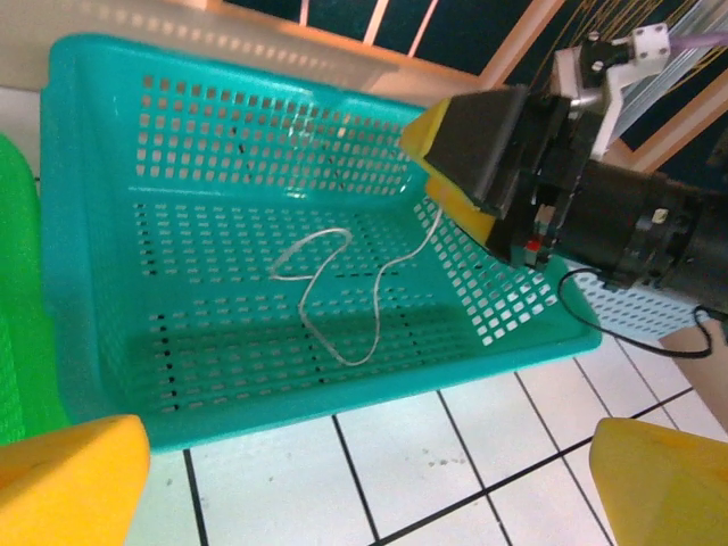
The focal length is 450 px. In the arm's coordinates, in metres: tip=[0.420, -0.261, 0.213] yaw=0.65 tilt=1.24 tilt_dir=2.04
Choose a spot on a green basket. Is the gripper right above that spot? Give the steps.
Green basket: pixel (31, 410)
Where the gripper would land: below the picture
Error right in the picture: about -0.081 m
Error up in the picture: about 0.036 m
Picture right, in the arm's axes = (cos(yaw), sin(yaw)) = (cos(0.65), sin(0.65)) = (0.796, 0.605)
Picture up, in the arm's axes = (-sin(yaw), cos(yaw)) = (-0.605, 0.796)
Move = error right * picture right + error up * picture up = -0.081 * (0.796, 0.605) + 0.036 * (-0.605, 0.796) = (-0.086, -0.020) m
Target = tip + move = (0.420, -0.261) + (-0.086, -0.020) = (0.334, -0.281) m
Distance to move = sqrt((-0.086)^2 + (-0.020)^2) = 0.088 m
Lined up (within 0.02 m)? 0.088 >= 0.02, so no
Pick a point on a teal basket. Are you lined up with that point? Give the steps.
Teal basket: pixel (190, 165)
Where the gripper would land: below the picture
Error right in the picture: about -0.072 m
Error up in the picture: about 0.267 m
Picture right, in the arm's axes = (cos(yaw), sin(yaw)) = (cos(0.65), sin(0.65)) = (0.796, 0.605)
Picture up, in the arm's axes = (-sin(yaw), cos(yaw)) = (-0.605, 0.796)
Move = error right * picture right + error up * picture up = -0.072 * (0.796, 0.605) + 0.267 * (-0.605, 0.796) = (-0.219, 0.169) m
Target = tip + move = (0.420, -0.261) + (-0.219, 0.169) = (0.201, -0.092) m
Distance to move = sqrt((-0.219)^2 + 0.169^2) = 0.277 m
Lined up (within 0.02 m)? 0.277 >= 0.02, so no
